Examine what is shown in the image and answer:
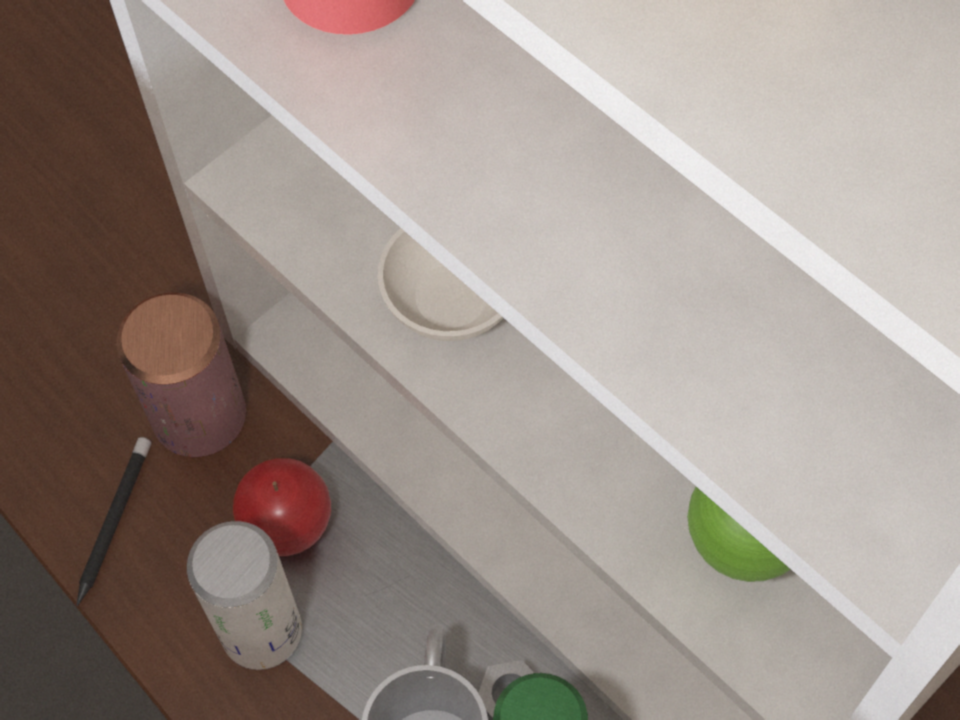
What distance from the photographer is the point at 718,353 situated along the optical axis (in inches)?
27.19

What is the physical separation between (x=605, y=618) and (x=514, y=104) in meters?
0.42

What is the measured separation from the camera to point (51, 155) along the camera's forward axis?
4.075 ft

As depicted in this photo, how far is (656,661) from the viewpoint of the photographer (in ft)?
3.40

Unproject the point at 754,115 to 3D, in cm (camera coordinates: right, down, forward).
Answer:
(8.5, -7.6, 50.5)

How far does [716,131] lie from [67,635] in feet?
4.56

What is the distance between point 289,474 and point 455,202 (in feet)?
1.23

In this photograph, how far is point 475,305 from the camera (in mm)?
926

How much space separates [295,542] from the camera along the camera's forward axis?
3.457 ft

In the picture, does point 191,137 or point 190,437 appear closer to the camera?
point 191,137

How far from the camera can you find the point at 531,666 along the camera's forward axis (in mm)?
1053

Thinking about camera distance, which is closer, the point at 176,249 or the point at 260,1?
the point at 260,1

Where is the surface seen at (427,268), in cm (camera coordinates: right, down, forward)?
(-3.0, -5.3, 93.6)

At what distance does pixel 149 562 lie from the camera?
3.578ft

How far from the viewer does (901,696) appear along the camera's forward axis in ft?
2.18

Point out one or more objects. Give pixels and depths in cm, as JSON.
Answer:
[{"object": "can", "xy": [182, 373], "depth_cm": 101.9}]

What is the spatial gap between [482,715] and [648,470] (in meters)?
0.18

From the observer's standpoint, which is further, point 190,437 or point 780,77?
point 190,437
